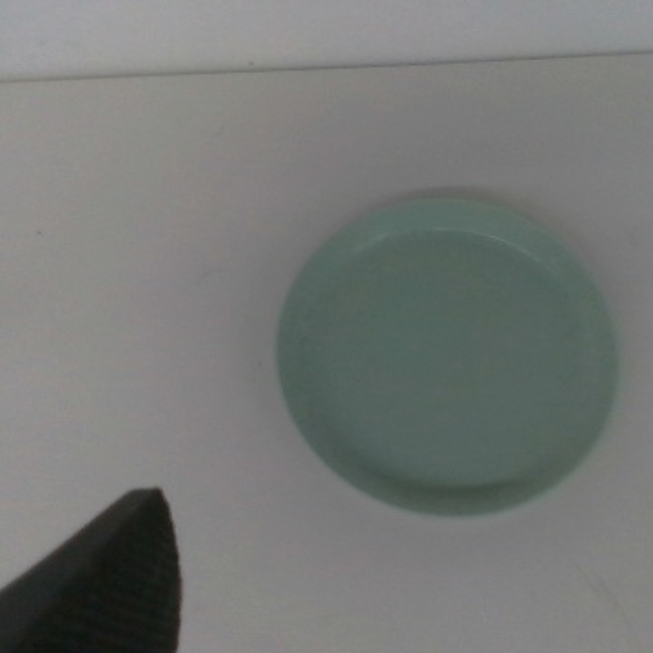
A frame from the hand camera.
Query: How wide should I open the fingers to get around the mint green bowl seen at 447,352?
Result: 18.3 cm.
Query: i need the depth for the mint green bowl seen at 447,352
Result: 45.7 cm.
